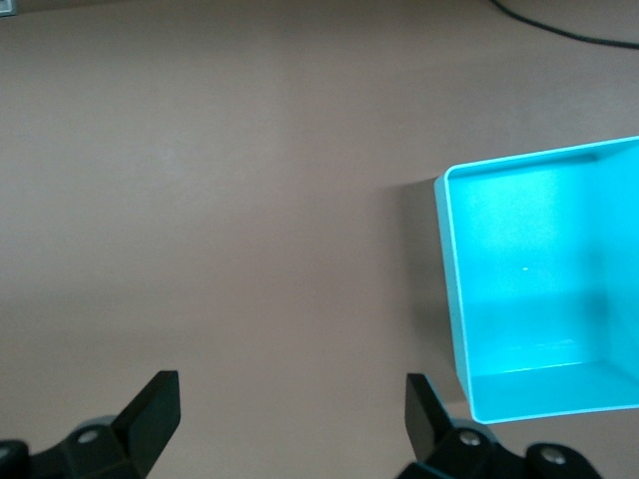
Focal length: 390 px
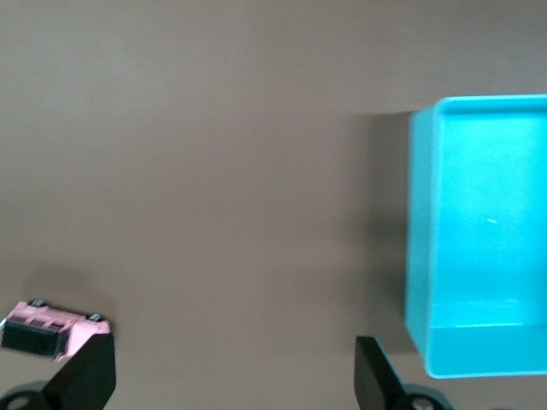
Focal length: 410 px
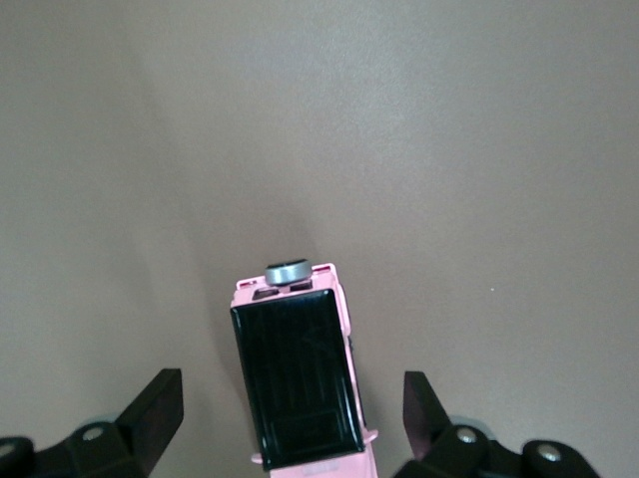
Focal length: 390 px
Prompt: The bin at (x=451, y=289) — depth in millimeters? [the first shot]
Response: 513 millimetres.

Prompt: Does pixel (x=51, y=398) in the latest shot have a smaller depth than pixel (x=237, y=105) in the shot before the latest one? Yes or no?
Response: Yes.

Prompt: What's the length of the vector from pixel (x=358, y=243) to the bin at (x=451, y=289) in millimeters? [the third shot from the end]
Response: 144 millimetres.

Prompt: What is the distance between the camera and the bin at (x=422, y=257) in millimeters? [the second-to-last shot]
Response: 497 millimetres.

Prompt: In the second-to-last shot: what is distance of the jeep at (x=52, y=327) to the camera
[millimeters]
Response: 516 millimetres.

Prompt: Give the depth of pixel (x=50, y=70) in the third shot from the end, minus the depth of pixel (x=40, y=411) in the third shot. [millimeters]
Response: 355 millimetres.

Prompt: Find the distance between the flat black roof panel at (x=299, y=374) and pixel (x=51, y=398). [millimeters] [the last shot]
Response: 147 millimetres.

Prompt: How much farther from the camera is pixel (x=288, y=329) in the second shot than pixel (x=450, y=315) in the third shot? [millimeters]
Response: 364 millimetres.

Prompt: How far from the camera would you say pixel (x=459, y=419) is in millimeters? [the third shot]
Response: 213 millimetres.

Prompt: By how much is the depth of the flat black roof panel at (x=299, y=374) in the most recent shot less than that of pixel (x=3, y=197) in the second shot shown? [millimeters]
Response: 374 millimetres.

